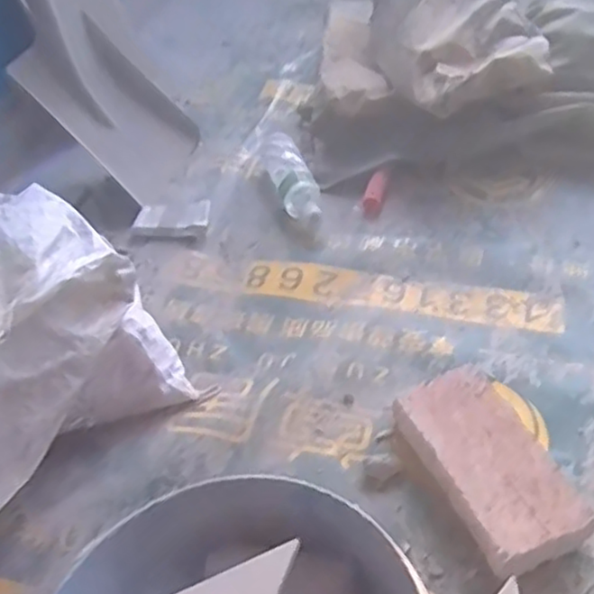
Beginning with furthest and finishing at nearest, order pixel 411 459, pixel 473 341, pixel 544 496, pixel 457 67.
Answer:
pixel 457 67 → pixel 473 341 → pixel 411 459 → pixel 544 496

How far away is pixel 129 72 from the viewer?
1108 millimetres

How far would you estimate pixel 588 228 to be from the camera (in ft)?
3.196

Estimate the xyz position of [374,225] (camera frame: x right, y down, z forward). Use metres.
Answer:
(0.115, -0.105, 1.015)

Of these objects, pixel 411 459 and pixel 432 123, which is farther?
pixel 432 123

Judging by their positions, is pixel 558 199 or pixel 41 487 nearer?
pixel 41 487

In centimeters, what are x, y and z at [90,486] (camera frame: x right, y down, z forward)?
(-22.1, 20.3, 75.0)

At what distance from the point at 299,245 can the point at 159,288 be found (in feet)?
0.670

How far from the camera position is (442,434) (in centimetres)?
69.5

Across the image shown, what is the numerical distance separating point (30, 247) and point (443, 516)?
1.674 feet

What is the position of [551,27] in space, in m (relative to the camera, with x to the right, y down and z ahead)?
(0.420, -0.445, 1.130)

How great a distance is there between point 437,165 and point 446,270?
186 millimetres

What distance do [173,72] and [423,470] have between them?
97.5 centimetres

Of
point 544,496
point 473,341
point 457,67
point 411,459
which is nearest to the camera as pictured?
point 544,496

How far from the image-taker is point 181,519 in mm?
461

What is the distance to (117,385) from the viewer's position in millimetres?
787

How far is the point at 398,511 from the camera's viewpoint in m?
0.700

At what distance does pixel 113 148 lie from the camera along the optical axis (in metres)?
1.106

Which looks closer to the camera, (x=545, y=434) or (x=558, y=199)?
(x=545, y=434)

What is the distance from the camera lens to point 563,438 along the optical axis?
73.8 cm

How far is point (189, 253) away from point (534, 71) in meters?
0.576

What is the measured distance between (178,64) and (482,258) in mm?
783

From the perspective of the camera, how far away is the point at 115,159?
110.8cm
